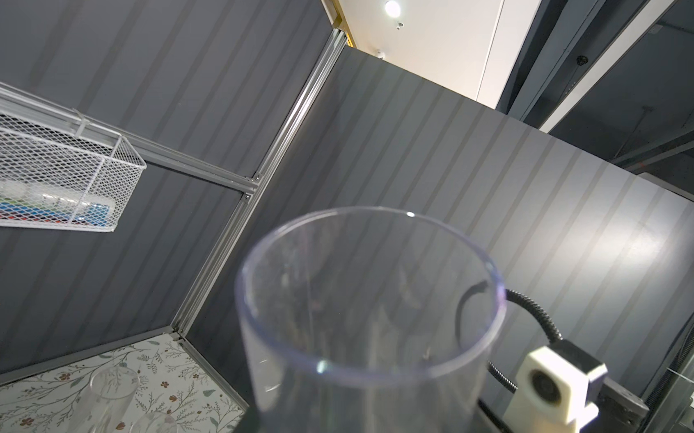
Comparing how far point [72, 48] and point [390, 125] are from the camera, the farther is point [390, 125].
Point [105, 106] sits 45.6 cm from the camera.
When point [646, 64] and point [662, 297] are compared by camera distance, the farther is point [646, 64].
Point [502, 166] is at a depth of 64.0 cm.
The actual distance between point [364, 124] and point [662, 297] is close to 75.0 cm.
As the crow flies, point [72, 48] to point [105, 106] is 8.2 cm.
